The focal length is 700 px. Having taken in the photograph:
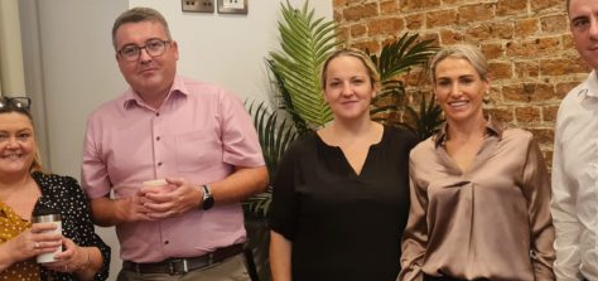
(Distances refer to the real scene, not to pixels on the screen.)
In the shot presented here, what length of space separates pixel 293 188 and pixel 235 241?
13.2 inches

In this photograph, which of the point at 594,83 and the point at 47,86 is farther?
the point at 47,86

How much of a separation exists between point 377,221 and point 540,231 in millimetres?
474

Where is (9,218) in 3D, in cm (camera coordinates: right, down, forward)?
(-82, 22, 203)

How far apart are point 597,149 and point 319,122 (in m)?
1.61

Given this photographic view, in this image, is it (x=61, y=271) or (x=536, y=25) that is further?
(x=536, y=25)

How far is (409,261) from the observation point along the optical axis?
2.04 metres

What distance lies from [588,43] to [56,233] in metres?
1.45

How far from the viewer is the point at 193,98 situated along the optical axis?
7.78ft

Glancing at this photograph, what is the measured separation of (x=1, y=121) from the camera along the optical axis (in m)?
2.04

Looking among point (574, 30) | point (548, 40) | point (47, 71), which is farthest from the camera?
point (47, 71)

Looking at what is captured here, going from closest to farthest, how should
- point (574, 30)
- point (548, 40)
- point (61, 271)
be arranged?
1. point (574, 30)
2. point (61, 271)
3. point (548, 40)

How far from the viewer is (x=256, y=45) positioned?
11.1 feet

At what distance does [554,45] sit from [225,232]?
1.49 m

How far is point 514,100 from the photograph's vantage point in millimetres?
2907

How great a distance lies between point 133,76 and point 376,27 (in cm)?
157

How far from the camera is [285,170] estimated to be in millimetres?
2193

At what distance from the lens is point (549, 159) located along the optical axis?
2780 millimetres

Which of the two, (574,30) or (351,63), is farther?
(351,63)

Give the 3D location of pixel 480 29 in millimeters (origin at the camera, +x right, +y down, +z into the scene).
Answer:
(789, -484, 2990)

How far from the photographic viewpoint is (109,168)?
2.36 metres

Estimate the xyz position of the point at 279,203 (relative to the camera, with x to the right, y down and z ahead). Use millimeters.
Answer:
(-61, 198, 2197)

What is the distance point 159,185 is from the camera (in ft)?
6.97
